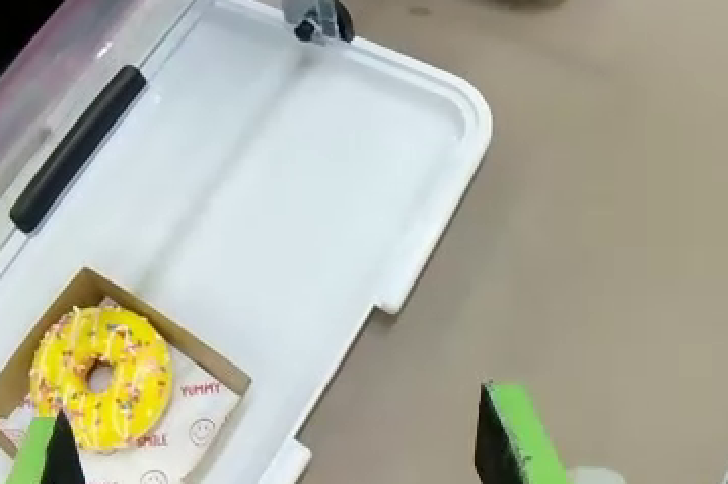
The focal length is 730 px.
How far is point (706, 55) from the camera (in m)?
0.525
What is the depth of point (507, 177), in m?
0.505
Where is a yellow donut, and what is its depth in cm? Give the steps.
Location: (116, 416)
Opposite edges: (101, 308), (101, 450)
Apparent size = 450 - 308 = 142 px
Actual size: about 9.2 cm
Depth = focal length * actual size / apparent size = 730 * 9.2 / 142 = 47.3 cm
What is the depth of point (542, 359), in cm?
44.4
